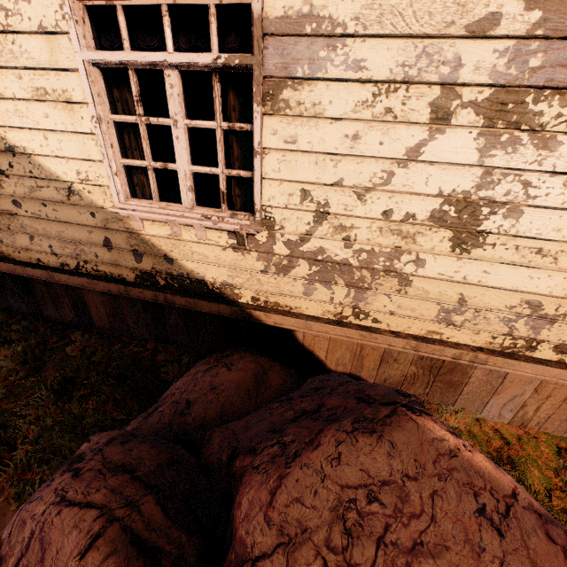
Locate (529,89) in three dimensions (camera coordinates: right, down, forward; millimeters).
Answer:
(1401, -1108, 1615)

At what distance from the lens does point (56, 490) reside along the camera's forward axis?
3.85 feet

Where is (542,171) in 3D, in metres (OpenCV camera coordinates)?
(1.63, -0.70, 1.78)

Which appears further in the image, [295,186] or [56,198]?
[56,198]

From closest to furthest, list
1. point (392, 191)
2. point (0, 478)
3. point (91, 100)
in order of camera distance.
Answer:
point (392, 191) < point (91, 100) < point (0, 478)

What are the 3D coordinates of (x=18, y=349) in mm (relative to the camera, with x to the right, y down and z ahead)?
(-3067, 763, 3277)

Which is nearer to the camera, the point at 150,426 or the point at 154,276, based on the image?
the point at 150,426

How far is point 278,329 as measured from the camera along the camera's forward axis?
10.3ft

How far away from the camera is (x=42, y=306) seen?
13.0 ft

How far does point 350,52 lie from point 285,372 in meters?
2.28

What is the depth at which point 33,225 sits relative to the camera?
307 cm

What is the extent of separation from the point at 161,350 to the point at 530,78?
4086mm

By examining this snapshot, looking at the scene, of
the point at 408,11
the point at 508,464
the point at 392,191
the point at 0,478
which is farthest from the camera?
the point at 508,464

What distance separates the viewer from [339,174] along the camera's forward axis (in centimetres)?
207

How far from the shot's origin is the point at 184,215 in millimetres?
2512

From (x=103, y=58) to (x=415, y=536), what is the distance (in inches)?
123

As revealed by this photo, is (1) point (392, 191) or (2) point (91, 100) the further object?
(2) point (91, 100)

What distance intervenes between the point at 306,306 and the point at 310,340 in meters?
0.55

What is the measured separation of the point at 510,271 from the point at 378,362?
1472 millimetres

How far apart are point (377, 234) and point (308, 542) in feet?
6.33

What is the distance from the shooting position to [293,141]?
2.03 m

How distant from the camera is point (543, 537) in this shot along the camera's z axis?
971mm

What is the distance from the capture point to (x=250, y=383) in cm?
225
